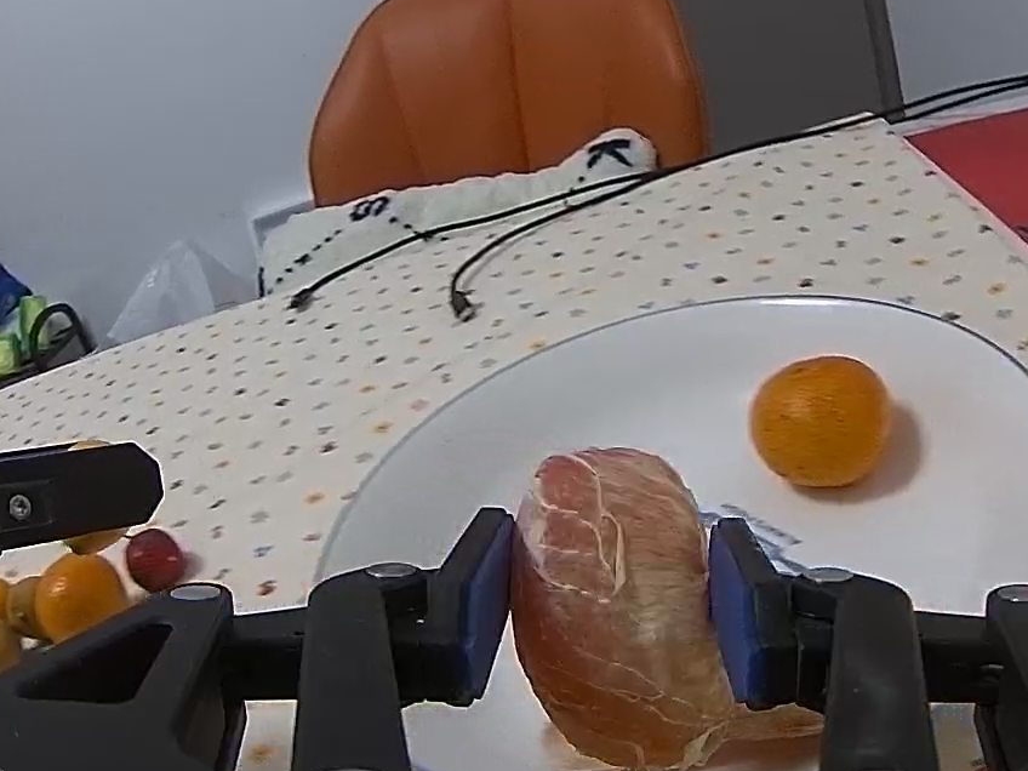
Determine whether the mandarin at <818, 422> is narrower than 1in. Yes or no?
No.
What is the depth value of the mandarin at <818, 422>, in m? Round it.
The camera is 0.25m from the mandarin at <818, 422>.
